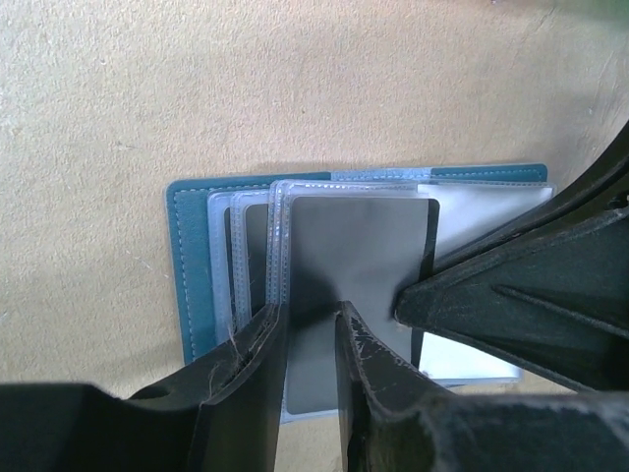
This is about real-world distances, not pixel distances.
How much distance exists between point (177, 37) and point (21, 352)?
0.361ft

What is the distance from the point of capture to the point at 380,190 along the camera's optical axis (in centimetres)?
15.6

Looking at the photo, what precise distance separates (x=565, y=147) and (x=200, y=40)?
0.175m

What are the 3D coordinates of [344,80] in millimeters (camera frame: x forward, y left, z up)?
(153, -11, 56)

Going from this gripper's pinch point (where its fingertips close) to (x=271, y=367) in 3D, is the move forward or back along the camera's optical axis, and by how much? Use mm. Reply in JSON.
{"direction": "back", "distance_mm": 42}

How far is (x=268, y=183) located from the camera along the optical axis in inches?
5.96

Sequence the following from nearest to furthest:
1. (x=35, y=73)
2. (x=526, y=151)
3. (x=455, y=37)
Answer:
(x=35, y=73)
(x=455, y=37)
(x=526, y=151)

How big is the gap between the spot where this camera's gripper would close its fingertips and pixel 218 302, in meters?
0.033

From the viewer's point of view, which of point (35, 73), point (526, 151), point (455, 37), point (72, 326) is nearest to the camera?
point (35, 73)

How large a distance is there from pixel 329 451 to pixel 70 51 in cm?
18.6

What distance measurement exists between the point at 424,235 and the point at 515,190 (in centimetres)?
5.2

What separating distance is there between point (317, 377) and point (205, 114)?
106 mm

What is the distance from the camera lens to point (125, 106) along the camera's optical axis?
0.130 metres

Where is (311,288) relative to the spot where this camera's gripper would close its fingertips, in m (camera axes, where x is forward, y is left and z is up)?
(0.008, 0.000, 0.007)

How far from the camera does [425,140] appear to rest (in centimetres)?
17.2

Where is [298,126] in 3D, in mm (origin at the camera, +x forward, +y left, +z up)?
(151, 6, 39)

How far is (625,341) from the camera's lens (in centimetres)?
13.4

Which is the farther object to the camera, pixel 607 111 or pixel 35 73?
pixel 607 111

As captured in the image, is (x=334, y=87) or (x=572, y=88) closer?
(x=334, y=87)

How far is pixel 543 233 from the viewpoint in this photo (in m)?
0.136

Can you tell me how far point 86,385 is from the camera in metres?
0.034

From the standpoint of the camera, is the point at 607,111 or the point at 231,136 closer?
the point at 231,136

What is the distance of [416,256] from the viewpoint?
6.35 inches

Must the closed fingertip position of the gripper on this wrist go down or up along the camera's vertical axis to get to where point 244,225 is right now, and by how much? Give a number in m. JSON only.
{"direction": "up", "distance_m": 0.030}

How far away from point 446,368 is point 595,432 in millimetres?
167

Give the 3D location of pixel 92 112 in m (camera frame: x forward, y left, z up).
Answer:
(0.127, 0.065, 0.036)

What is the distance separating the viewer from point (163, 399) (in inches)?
2.60
